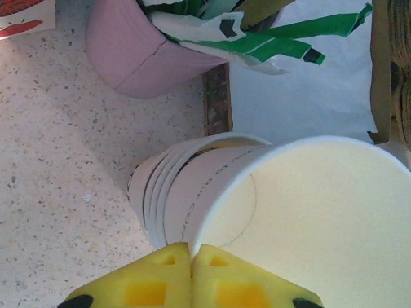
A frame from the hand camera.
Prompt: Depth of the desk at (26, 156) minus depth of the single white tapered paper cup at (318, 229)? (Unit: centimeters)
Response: The desk at (26, 156) is farther by 12.0 cm.

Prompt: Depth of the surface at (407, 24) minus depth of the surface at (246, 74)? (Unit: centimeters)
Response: The surface at (407, 24) is farther by 6.2 cm.

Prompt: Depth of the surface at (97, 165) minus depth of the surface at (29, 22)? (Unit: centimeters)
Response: The surface at (97, 165) is farther by 5.0 cm.

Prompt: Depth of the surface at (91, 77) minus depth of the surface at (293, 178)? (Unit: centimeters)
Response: The surface at (91, 77) is farther by 14.1 cm.

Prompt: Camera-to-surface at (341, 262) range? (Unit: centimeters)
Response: Its depth is about 13.5 cm.

